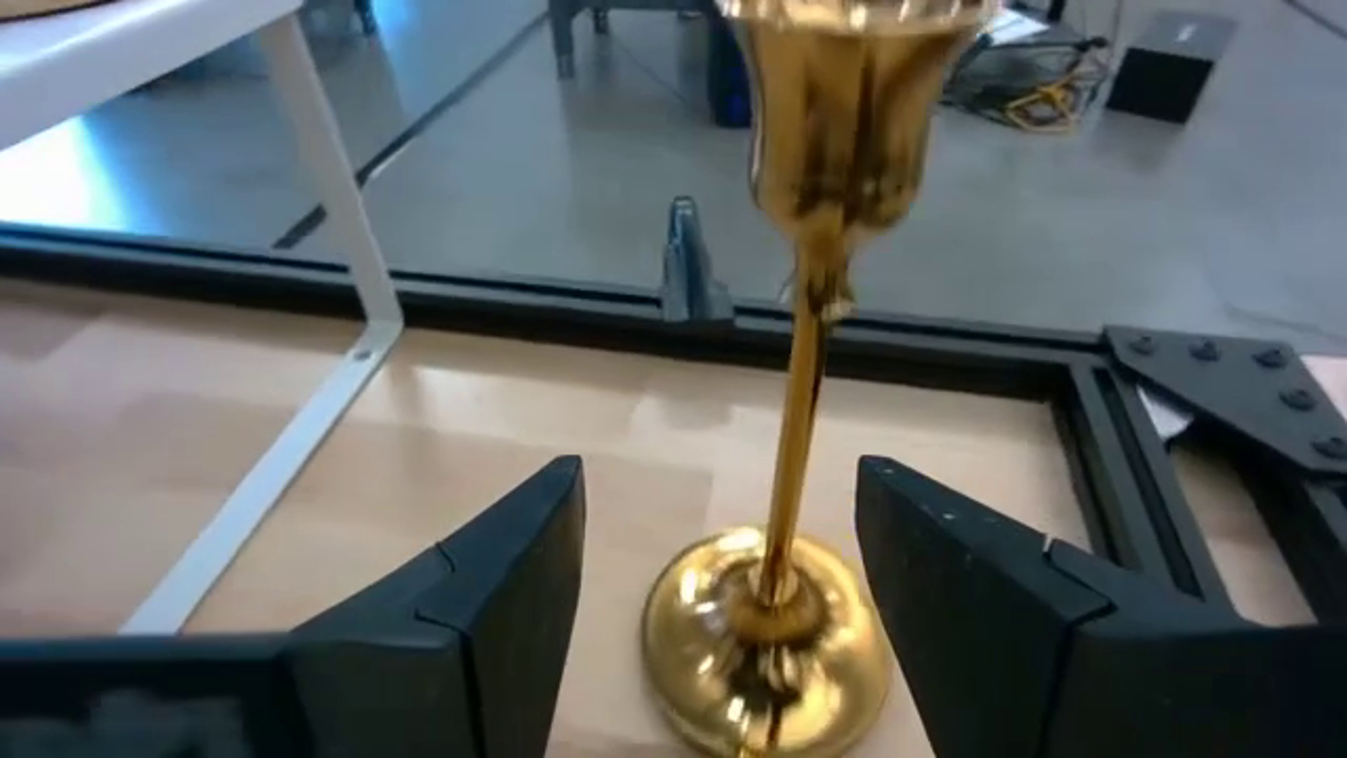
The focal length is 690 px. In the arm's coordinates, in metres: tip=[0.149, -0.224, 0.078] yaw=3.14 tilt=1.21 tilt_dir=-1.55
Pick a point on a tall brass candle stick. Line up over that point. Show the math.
Tall brass candle stick: at (765, 649)
Going straight down, the gripper lands at: (735, 702)
Offset right in the image ≈ 0.008 m
Offset up in the image ≈ 0.011 m
Image right, in the arm's axes = (cos(yaw), sin(yaw)) = (cos(3.14), sin(3.14)) = (-1.000, 0.002)
Image up, in the arm's axes = (-sin(yaw), cos(yaw)) = (-0.002, -1.000)
Move = offset right * image right + offset up * image up = 0.008 * (-1.000, 0.002) + 0.011 * (-0.002, -1.000) = (-0.008, -0.011) m
New position = tip + move = (0.149, -0.224) + (-0.008, -0.011) = (0.141, -0.235) m
Distance to move = sqrt((-0.008)^2 + (-0.011)^2) = 0.014 m
Lined up before moving (within 0.02 m)? 0.014 < 0.02, so yes
